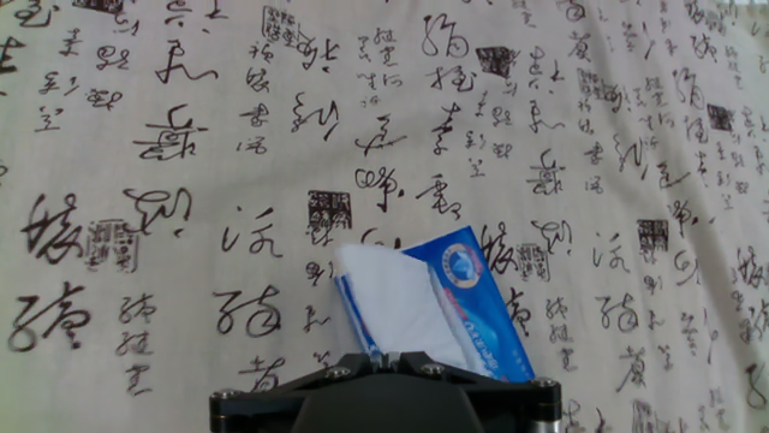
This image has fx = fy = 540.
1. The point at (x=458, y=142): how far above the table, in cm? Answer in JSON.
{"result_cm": 0.0}
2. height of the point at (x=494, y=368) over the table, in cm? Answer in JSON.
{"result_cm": 4.7}
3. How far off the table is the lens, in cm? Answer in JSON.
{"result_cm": 34.6}
